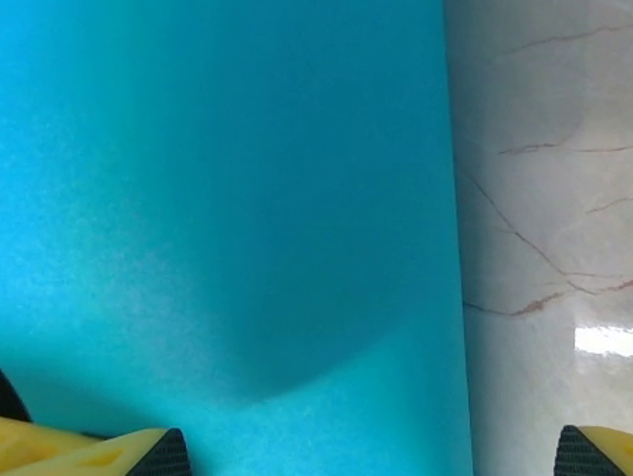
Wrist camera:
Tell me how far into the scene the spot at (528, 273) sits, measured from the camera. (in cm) Roughly 10.5 centimetres from the viewpoint.
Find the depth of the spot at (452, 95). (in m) Approximately 0.104 metres.
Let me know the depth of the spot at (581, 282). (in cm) That's 9.6 centimetres.
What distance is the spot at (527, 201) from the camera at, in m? Maybe 0.099 metres.
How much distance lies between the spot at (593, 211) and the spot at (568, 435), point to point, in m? I get 0.037 metres.
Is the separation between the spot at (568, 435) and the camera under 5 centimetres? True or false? False
